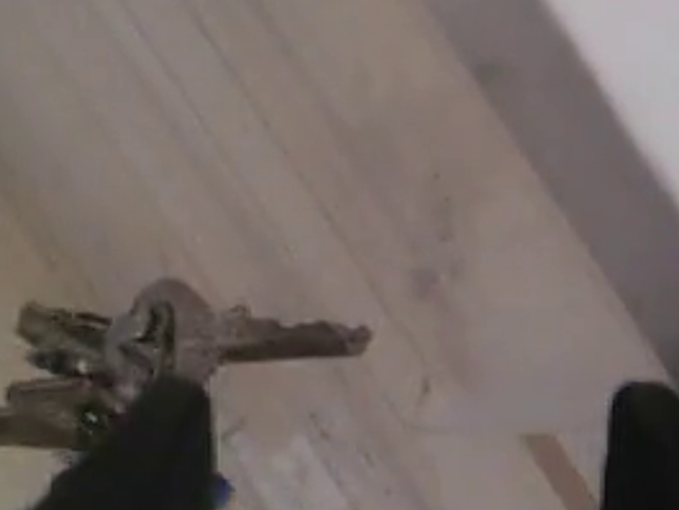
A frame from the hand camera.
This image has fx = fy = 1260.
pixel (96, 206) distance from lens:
32.7 centimeters
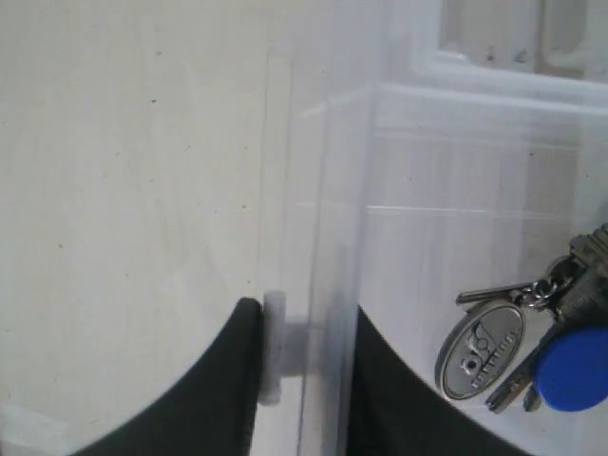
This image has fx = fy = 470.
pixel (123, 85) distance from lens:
26.3 centimeters
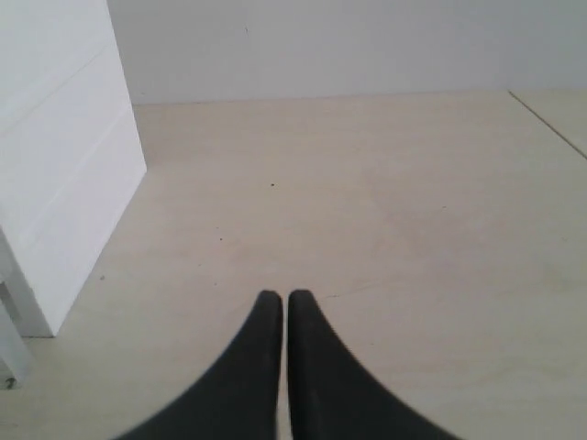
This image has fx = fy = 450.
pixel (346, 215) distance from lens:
43.3 centimeters
